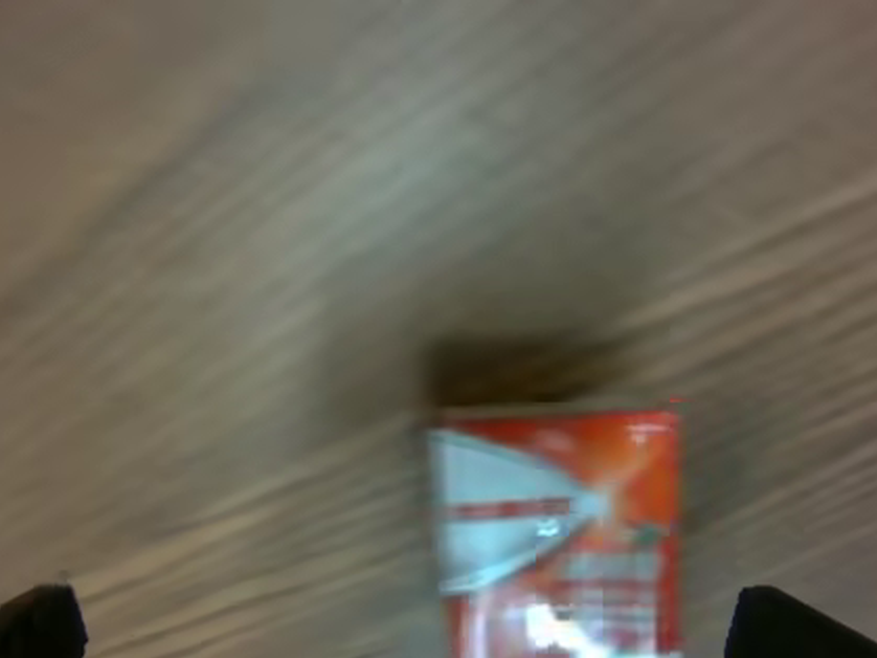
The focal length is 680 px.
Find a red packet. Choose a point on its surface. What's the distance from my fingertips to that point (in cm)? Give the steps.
Where the fingertips would meet: at (394, 624), depth ≈ 9.5 cm
Red packet: at (557, 506), depth ≈ 20.6 cm
Ahead = object depth − fingertip depth = 20.6 − 9.5 = 11.1 cm
Right of the fingertips ≈ 4.9 cm
Down from the fingertips ≈ 0.5 cm
Straight-line distance = √(ahead² + right² + down²) = √(11.1² + 4.9² + 0.5²) = 12.1 cm
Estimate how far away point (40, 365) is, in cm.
24.5
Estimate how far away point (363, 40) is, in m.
0.216
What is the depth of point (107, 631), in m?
0.261
